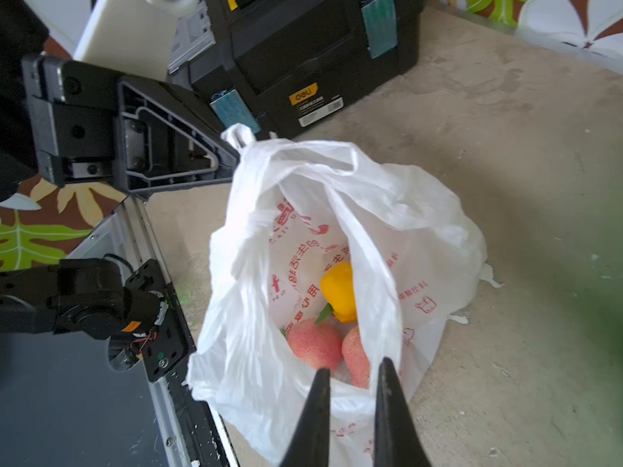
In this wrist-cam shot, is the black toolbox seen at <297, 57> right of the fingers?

no

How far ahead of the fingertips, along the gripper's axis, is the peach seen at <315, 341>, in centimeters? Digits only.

15.1

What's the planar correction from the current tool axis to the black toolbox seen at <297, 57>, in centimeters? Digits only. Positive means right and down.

(-5.7, -13.2)

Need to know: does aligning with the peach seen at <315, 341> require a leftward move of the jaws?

yes

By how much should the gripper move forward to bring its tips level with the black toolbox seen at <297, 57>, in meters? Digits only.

0.393

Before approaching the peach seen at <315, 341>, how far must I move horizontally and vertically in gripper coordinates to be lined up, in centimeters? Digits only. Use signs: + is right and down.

(-2.2, 14.6)

